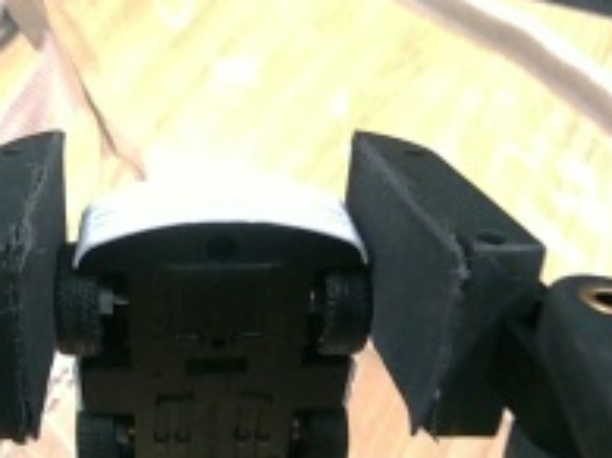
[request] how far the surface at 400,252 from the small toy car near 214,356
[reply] 1.2 in
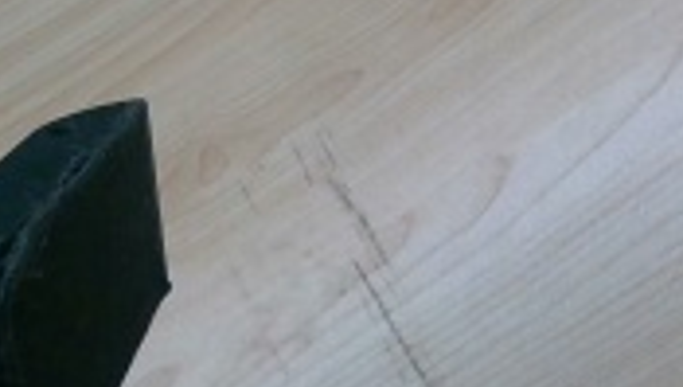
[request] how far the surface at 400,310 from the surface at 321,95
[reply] 3.3 in
